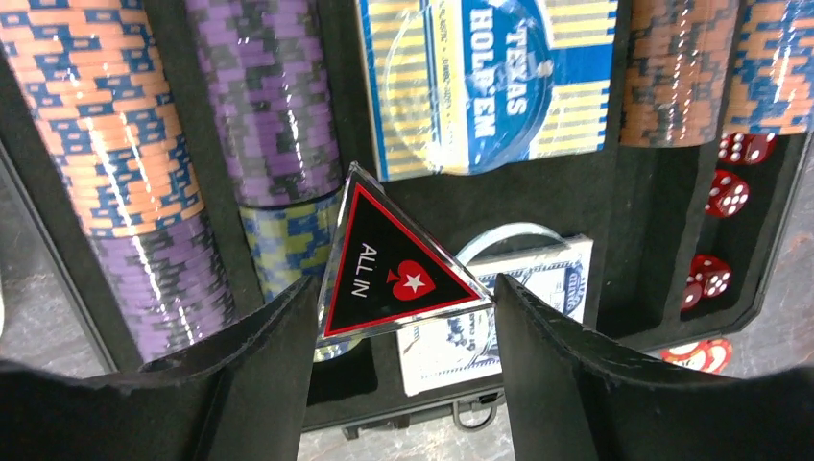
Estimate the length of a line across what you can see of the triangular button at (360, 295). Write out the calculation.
Physical size ≈ 5.2 cm
Edges: (322, 335), (424, 232)
Size in the image = √((424 - 322)² + (335 - 232)²) = 145 px
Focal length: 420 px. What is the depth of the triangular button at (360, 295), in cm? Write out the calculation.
Depth = focal length · physical size / size in the image = 420 · 5.2 / 145 = 15.1 cm
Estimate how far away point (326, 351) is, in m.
0.163
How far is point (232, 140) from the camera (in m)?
0.131
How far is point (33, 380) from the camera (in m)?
0.039
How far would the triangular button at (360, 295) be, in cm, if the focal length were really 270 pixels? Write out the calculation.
Depth = focal length · physical size / size in the image = 270 · 5.2 / 145 = 9.7 cm
